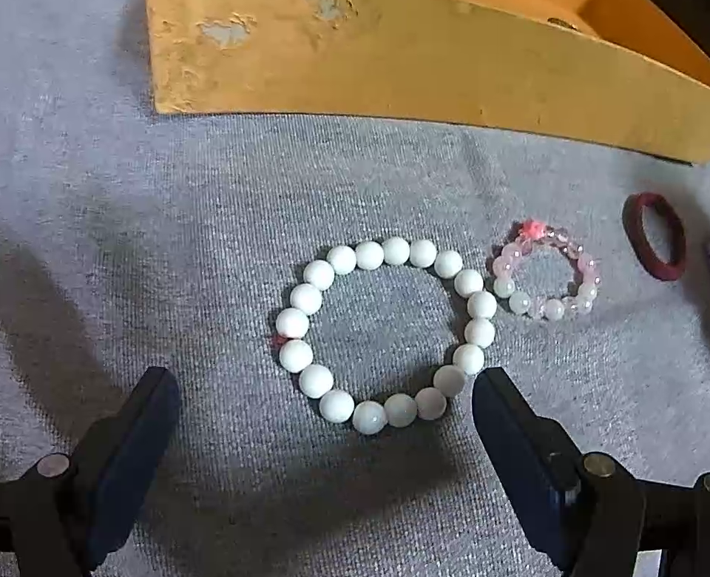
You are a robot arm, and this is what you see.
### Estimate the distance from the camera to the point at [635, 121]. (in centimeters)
20.5

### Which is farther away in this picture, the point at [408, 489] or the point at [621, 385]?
point at [621, 385]

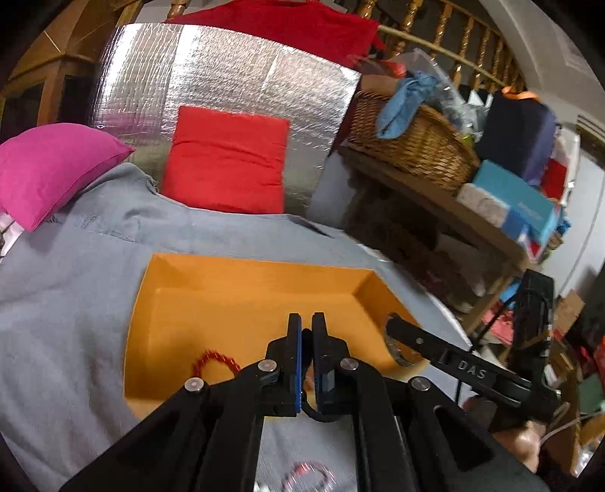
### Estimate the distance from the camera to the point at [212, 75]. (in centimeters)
57.1

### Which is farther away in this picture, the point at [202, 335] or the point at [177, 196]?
point at [177, 196]

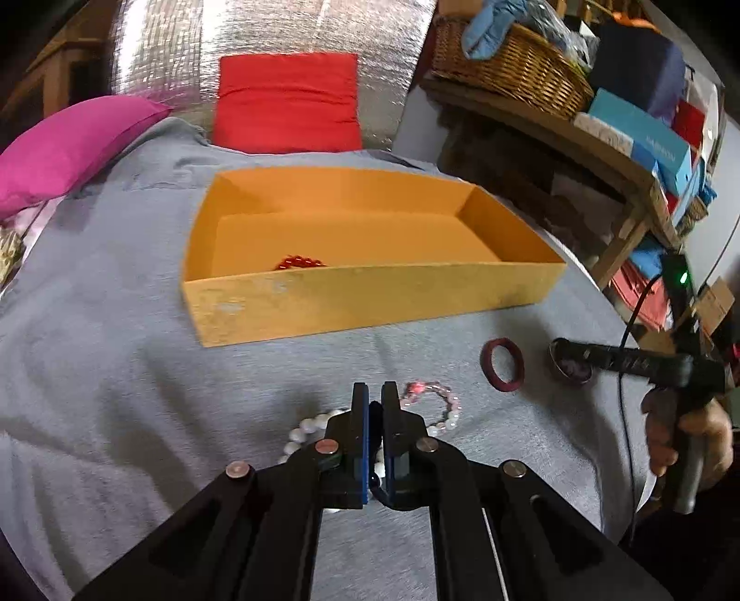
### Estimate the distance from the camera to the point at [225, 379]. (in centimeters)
17.4

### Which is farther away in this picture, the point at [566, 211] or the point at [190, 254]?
point at [566, 211]

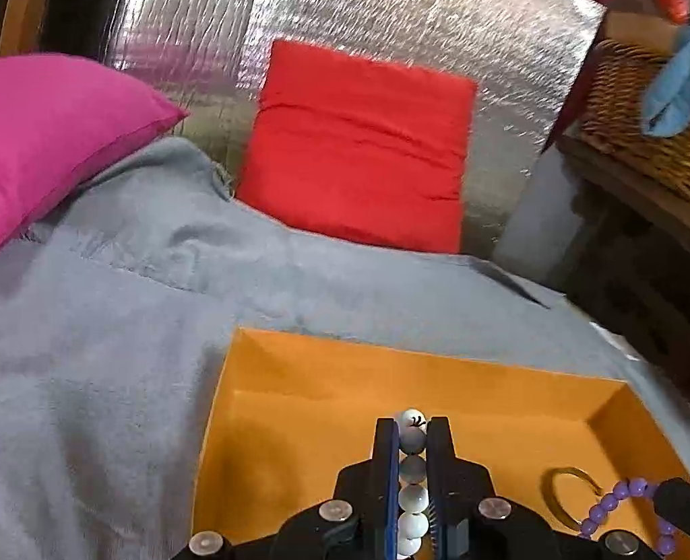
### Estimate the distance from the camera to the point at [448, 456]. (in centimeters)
9.6

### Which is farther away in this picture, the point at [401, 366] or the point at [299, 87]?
point at [299, 87]

